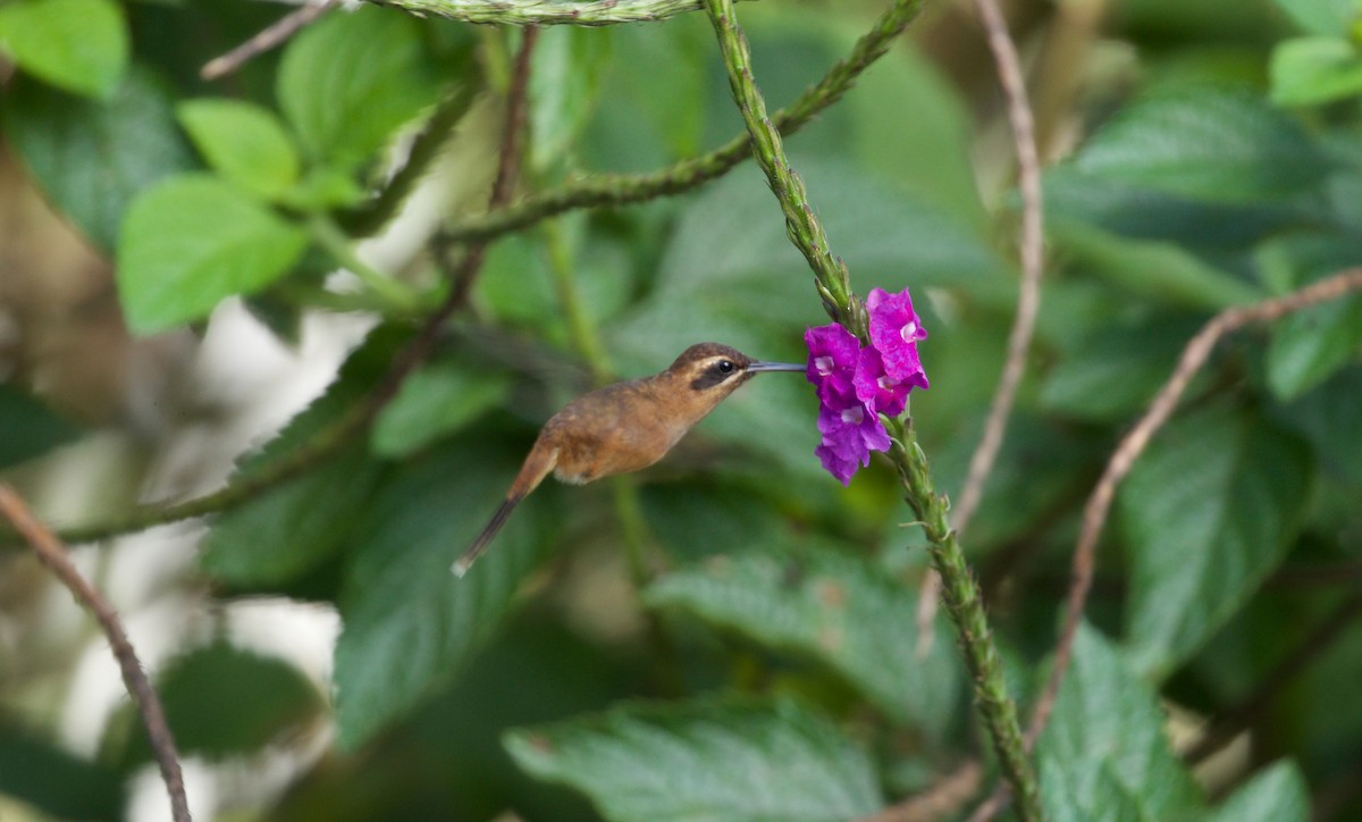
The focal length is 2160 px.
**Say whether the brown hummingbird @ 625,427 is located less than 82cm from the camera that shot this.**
Yes.

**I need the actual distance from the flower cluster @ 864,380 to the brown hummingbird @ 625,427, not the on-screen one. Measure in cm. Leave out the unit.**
10.2

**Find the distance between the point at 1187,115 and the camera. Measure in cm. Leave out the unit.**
74.2

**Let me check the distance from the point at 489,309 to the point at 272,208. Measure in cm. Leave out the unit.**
8.2

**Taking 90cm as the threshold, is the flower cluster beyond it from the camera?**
No.

